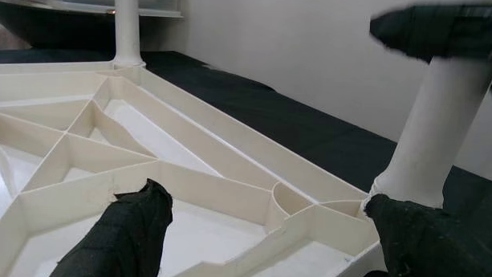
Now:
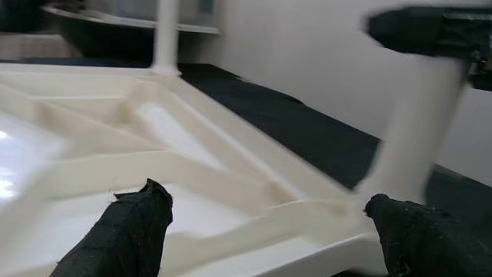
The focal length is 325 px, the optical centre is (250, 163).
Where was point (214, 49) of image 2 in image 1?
[177, 35]
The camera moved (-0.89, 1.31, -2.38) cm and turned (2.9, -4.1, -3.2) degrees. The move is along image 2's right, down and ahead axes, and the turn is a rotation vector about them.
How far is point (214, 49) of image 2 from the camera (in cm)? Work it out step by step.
Same point in image 1: (177, 35)
Lens distortion: small
Corrected for the turn = (177, 35) rotated by (-2.9, 4.1, 3.2) degrees = (209, 52)
Disparity in x = 209 − 214 = -5 px, too small to triangulate
Estimated depth ≈ 77.9 cm
